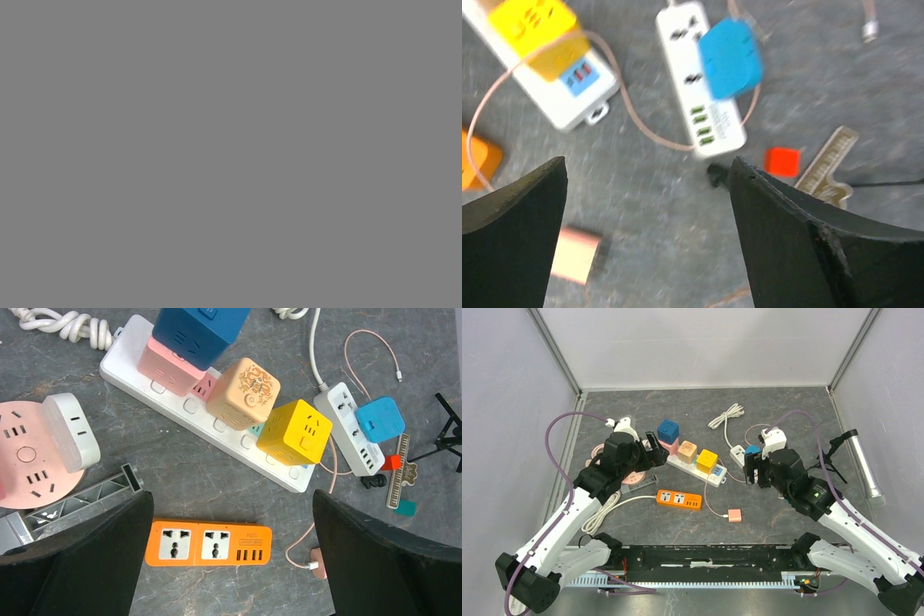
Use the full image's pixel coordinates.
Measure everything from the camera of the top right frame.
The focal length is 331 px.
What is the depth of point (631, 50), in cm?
36.8
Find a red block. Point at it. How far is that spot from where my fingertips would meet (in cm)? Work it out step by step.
Where the fingertips would meet: at (647, 162), depth ≈ 15.0 cm
Red block: at (783, 161), depth ≈ 31.6 cm
Ahead = object depth − fingertip depth = 31.6 − 15.0 = 16.6 cm
Right of the fingertips ≈ 12.9 cm
Down from the fingertips ≈ 1.8 cm
Total distance = √(ahead² + right² + down²) = √(16.6² + 12.9² + 1.8²) = 21.1 cm
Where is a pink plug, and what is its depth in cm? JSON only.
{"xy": [575, 254], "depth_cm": 30.7}
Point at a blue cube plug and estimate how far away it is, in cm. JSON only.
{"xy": [730, 58], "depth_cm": 28.8}
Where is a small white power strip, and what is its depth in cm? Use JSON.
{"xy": [701, 78], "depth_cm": 32.6}
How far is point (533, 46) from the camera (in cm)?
27.7
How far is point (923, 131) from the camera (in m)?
0.341
